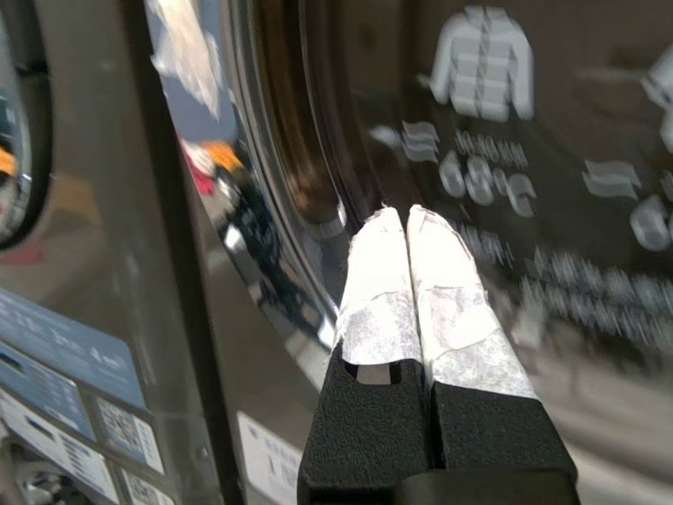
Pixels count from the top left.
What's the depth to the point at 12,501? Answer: ~1291 millimetres
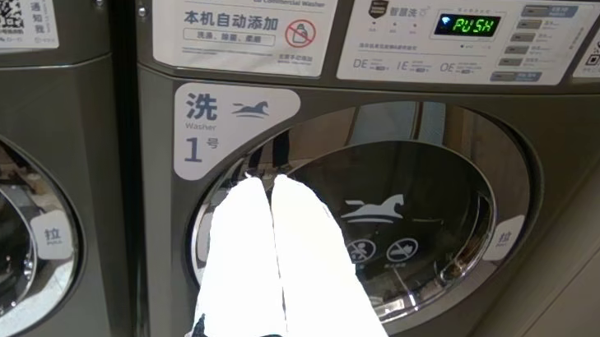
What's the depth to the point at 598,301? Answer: ~1077 millimetres
